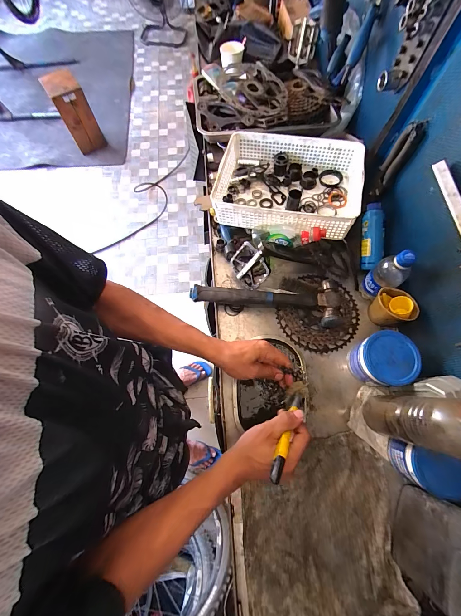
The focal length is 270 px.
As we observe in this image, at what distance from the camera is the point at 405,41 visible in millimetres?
504

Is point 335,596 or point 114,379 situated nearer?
point 114,379

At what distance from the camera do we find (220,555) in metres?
0.883

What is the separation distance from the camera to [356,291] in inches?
25.69

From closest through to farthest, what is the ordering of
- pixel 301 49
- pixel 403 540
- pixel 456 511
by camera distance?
pixel 456 511 < pixel 403 540 < pixel 301 49

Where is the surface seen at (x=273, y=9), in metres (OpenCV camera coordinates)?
(0.164, -1.130, 1.007)

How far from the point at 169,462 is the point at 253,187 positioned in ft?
2.194

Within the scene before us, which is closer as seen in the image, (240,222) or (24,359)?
(24,359)

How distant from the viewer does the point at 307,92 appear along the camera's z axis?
2.352 ft

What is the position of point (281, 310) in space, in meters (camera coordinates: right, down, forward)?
(0.122, 0.006, 0.635)

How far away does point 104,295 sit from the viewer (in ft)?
1.345

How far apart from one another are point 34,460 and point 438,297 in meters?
0.638

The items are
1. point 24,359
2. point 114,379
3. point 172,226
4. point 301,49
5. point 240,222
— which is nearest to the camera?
point 24,359

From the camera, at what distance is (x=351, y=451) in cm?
52.8

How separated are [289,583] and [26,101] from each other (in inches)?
119.66

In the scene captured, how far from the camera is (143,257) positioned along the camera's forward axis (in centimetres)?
164.2

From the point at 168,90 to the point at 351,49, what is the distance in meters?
2.027

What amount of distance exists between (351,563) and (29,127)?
285.2cm

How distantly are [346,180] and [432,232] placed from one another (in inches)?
11.26

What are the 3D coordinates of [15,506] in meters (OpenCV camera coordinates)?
(-0.141, 0.130, 0.174)

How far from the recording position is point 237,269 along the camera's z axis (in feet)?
2.132

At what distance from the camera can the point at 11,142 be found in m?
1.898

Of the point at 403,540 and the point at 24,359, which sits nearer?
the point at 24,359
